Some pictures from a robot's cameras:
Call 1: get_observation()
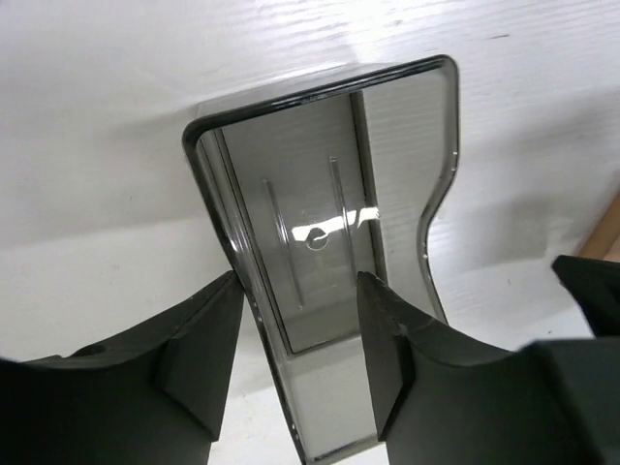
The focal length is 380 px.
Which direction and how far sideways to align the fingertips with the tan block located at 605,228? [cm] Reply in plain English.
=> Looks like 19.4 cm to the right.
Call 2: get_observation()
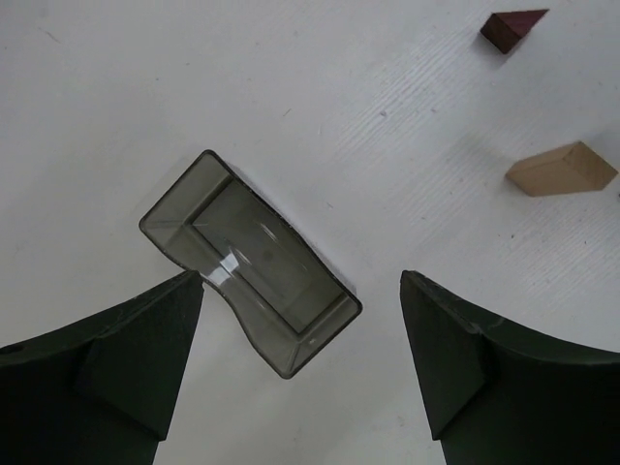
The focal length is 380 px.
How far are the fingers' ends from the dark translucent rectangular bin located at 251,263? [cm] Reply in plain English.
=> The dark translucent rectangular bin located at 251,263 is 19.1 cm away.
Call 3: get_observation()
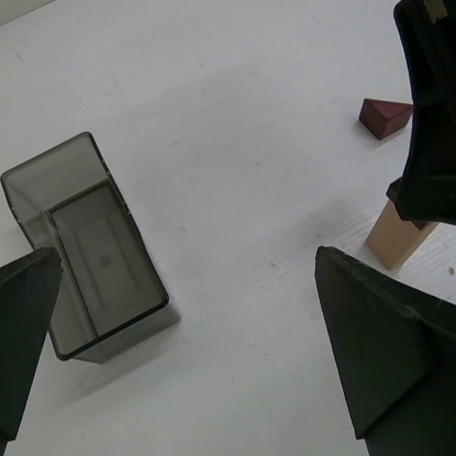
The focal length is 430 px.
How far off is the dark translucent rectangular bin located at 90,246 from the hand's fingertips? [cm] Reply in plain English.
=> My estimate: 23.7 cm.
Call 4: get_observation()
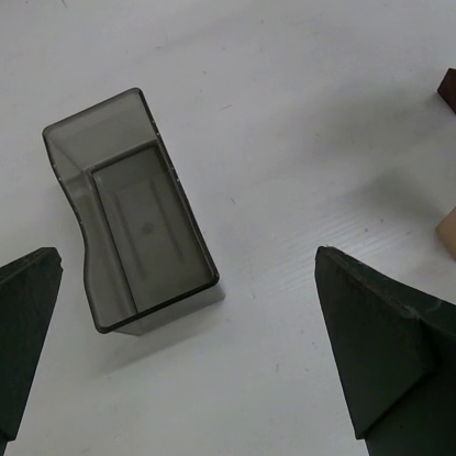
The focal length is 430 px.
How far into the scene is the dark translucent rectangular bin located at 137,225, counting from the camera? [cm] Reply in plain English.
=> Close to 34.3 cm.
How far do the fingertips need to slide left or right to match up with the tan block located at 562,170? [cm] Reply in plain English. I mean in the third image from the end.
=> Something like 16.2 cm to the right.
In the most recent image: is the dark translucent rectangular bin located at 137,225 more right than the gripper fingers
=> no
